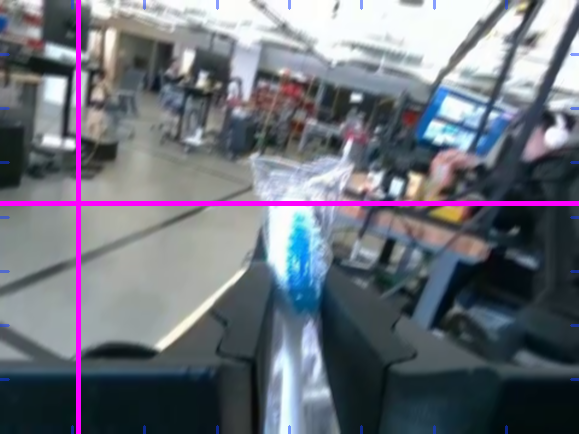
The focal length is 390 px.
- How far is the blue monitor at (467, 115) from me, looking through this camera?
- 8.0 feet
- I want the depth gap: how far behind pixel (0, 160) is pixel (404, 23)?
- 6.6 feet
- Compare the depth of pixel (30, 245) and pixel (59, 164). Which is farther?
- pixel (59, 164)
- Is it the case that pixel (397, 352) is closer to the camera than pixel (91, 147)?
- yes
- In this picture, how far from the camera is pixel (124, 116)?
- 16.2 feet
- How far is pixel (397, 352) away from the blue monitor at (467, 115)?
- 8.8 feet
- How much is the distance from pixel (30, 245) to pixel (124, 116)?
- 10.7 feet
